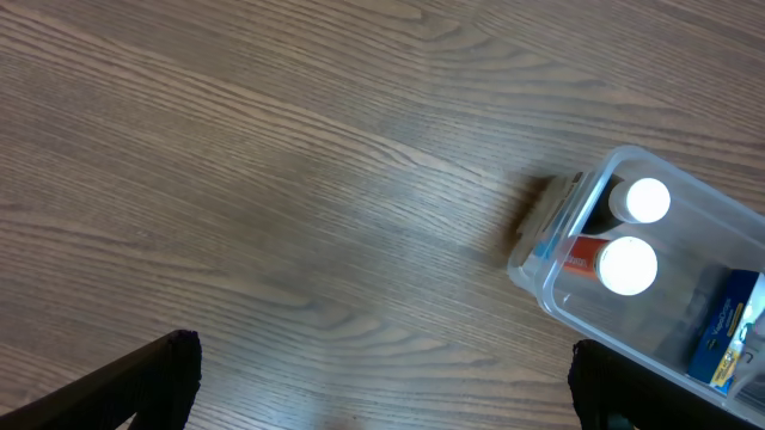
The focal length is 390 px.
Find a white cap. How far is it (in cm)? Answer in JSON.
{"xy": [625, 264], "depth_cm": 22.4}
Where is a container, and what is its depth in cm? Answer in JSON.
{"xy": [705, 239], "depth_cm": 37.5}
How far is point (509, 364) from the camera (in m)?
0.364
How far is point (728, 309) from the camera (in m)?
0.357
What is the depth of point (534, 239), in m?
0.329
